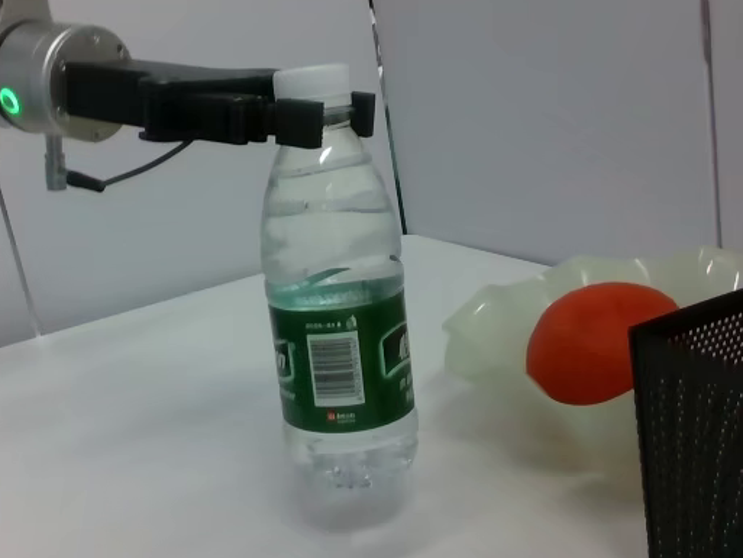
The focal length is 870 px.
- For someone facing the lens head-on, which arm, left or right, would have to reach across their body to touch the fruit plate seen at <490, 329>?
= right
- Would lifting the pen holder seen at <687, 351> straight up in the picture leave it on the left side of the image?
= no
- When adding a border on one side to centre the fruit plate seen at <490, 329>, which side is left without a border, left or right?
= left
